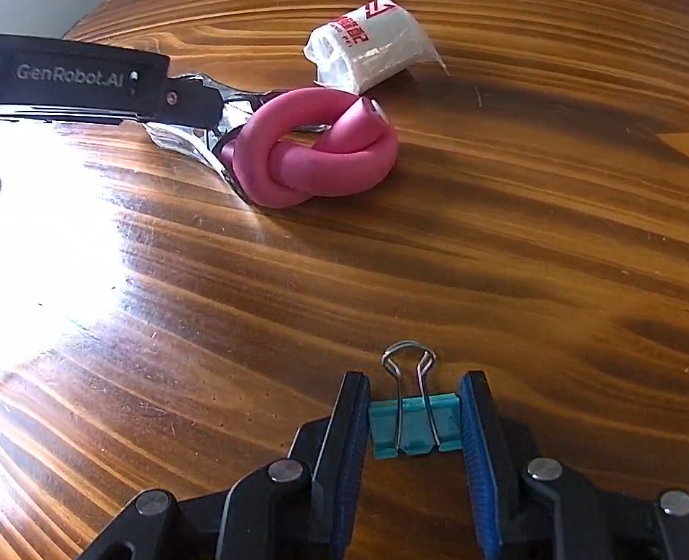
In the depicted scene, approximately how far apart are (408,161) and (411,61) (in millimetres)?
52

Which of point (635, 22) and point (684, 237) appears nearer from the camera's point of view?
point (684, 237)

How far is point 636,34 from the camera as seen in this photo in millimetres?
189

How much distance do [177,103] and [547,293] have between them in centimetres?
15.4

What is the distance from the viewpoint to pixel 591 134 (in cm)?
16.1

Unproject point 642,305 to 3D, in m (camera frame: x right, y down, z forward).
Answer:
(0.099, 0.009, 0.124)

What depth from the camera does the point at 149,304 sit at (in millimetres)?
171

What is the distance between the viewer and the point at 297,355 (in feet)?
0.48

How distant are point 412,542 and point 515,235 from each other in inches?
4.22

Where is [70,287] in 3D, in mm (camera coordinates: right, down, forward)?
(-135, 4, 189)

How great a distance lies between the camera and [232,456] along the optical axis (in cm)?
13.5

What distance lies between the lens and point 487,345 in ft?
0.43

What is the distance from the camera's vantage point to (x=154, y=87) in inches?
4.88

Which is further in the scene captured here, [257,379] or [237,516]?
[257,379]

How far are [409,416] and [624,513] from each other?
0.232 feet

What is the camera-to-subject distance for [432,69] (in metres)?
0.20
